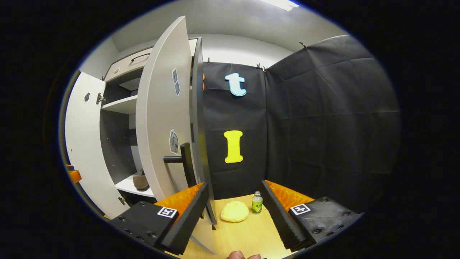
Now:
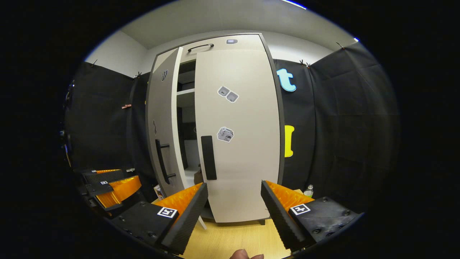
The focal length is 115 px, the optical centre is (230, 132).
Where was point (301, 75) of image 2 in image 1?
[255, 79]
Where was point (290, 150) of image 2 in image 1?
[239, 155]
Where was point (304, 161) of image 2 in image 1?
[257, 165]
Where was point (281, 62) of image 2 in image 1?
[235, 66]
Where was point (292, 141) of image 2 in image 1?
[241, 146]
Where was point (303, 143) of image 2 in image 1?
[255, 148]
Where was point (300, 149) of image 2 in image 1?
[252, 154]
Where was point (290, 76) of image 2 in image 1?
[242, 80]
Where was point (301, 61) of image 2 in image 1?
[258, 65]
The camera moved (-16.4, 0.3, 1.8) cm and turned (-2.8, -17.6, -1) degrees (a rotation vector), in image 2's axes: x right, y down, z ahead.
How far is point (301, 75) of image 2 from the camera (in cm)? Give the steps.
Same point in image 1: (255, 79)
Lens distortion: too large to triangulate
Depth by eye: about 90.0 cm
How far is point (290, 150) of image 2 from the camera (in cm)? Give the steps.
Same point in image 1: (239, 155)
Lens distortion: too large to triangulate
Depth by eye: about 95.7 cm
